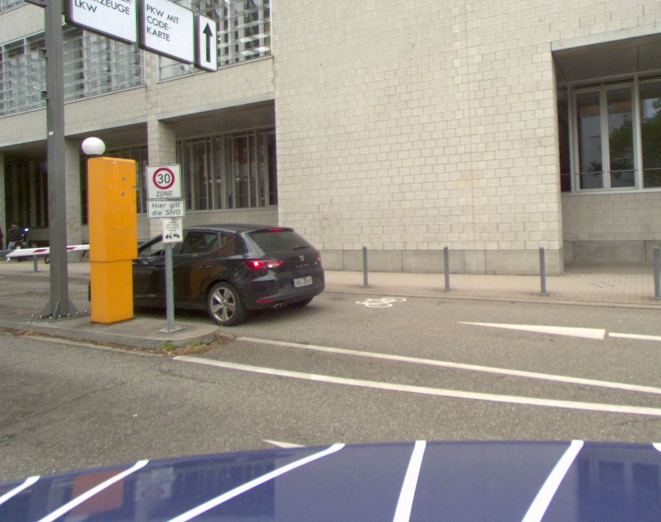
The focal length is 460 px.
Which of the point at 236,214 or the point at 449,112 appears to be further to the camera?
the point at 236,214

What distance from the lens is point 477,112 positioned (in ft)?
31.6

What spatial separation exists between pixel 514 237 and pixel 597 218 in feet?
9.90

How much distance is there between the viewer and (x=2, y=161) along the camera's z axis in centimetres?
2286

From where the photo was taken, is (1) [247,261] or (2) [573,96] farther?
(2) [573,96]

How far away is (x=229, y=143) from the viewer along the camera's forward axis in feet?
61.3

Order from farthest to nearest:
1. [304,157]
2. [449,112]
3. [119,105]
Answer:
[119,105]
[304,157]
[449,112]

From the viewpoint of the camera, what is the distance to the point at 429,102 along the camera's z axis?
404 inches

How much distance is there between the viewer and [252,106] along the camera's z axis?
1351cm

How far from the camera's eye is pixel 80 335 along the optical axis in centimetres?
724

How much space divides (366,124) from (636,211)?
702cm

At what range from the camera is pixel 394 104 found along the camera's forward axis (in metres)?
10.8

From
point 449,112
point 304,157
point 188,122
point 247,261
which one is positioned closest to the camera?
point 247,261

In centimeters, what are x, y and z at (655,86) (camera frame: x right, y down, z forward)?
(809, -430, 988)

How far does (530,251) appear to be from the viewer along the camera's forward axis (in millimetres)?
9309

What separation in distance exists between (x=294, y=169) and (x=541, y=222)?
6714 millimetres

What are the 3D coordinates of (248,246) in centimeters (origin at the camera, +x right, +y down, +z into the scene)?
(-109, -23, 697)

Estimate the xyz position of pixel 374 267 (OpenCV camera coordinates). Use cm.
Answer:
(118, 16, 1166)

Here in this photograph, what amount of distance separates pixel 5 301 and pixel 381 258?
8.19 meters

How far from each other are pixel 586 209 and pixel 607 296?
357cm

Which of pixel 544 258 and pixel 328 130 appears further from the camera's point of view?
pixel 328 130

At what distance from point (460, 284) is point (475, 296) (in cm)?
123

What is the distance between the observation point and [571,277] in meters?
10.2
